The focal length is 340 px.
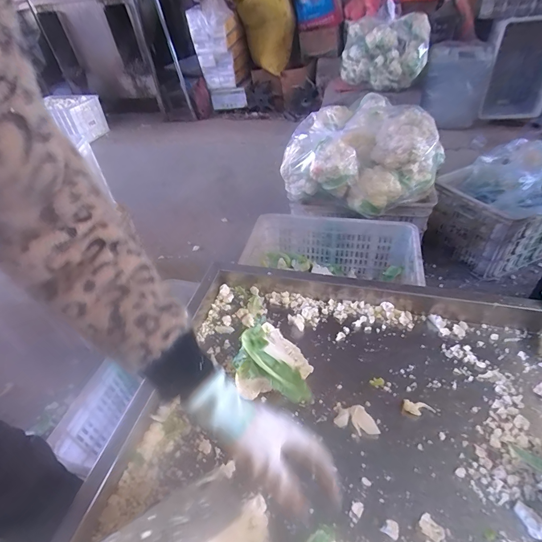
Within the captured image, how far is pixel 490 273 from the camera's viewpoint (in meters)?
1.16

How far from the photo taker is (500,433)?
1.563ft

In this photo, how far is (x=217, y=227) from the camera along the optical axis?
5.318 ft

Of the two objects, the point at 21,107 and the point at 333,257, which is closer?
the point at 21,107

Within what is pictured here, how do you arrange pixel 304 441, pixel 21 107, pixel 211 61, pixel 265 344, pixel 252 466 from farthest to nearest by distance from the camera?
pixel 211 61 > pixel 265 344 > pixel 304 441 > pixel 252 466 > pixel 21 107

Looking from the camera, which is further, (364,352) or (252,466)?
(364,352)

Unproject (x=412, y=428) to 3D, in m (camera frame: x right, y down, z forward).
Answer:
(0.207, 0.232, 0.500)

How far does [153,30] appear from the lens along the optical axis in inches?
81.35

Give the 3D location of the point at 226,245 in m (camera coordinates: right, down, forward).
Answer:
(-0.197, -0.110, 1.500)

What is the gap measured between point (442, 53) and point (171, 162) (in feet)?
5.09

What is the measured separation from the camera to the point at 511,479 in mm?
434

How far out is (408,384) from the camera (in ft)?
1.80

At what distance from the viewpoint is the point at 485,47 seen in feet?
4.22

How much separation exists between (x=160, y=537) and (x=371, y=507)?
0.893 feet

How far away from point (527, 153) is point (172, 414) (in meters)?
1.22

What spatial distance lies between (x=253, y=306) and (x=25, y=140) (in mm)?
515

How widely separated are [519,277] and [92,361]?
1.46m

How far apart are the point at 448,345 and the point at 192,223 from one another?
128.9 cm

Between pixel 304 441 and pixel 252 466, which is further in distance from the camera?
pixel 304 441

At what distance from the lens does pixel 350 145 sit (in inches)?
41.67

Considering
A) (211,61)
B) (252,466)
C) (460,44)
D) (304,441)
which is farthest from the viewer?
(211,61)

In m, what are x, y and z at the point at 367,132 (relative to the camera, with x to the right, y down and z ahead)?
(0.312, -0.448, 1.139)

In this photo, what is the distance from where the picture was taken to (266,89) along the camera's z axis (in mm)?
2183
